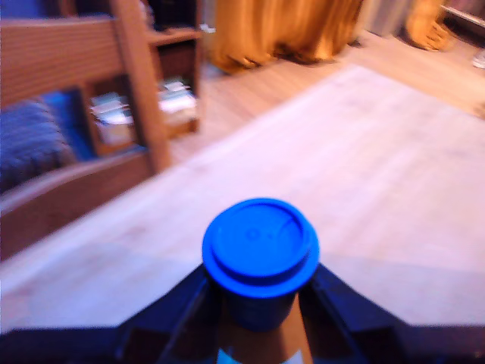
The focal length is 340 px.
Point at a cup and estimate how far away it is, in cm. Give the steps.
Location: (261, 254)
Endpoints: (219, 285), (315, 234)
Apparent size = sqrt((315 - 219)**2 + (285 - 234)**2) = 109 px
Real size ~ 3.1 cm
Depth = focal length * real size / apparent size = 340 * 3.1 / 109 = 9.7 cm
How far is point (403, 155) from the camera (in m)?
0.206
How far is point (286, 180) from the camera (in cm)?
18.5
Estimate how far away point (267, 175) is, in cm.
18.7
